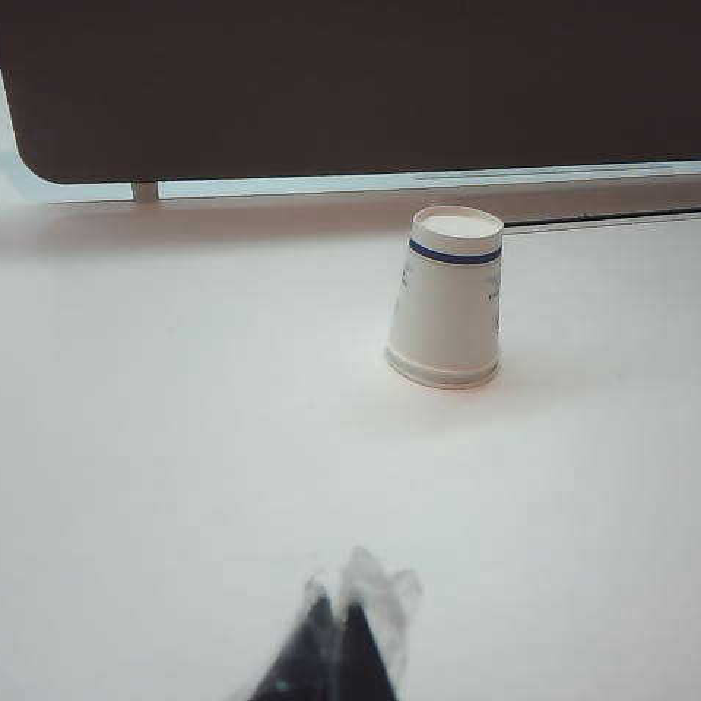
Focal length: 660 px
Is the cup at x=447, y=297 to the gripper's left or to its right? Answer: right
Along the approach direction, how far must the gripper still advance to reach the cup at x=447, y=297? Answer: about 290mm
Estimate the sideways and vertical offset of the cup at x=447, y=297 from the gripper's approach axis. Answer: 35mm right, then 80mm down
